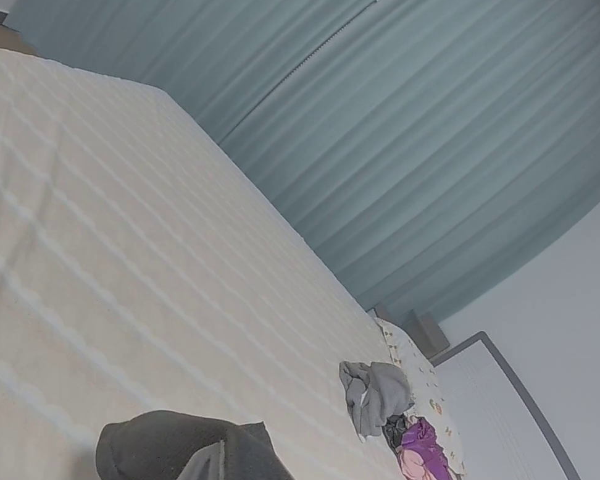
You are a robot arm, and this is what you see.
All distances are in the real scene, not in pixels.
The distance separating the point at <141, 199> and the point at <171, 82> is roughly one hundred thirty-two centimetres.
The depth at the point at <281, 294> is seventy-eight centimetres.
The Euclidean distance from the point at <281, 294> to the point at <320, 23> measures one hundred thirty-eight centimetres.
The z-distance from the camera to the point at <391, 346> is one hundred forty-five centimetres.
The point at <41, 199> lies at roughly thirty-one centimetres from the camera.
Along the camera's viewing axis, the point at <191, 358> is thirty-seven centimetres out.
Of the point at <171, 82> and the point at <141, 199>, the more distant from the viewpoint is the point at <171, 82>.
In camera coordinates, the point at <320, 23> has a depth of one hundred forty-six centimetres.
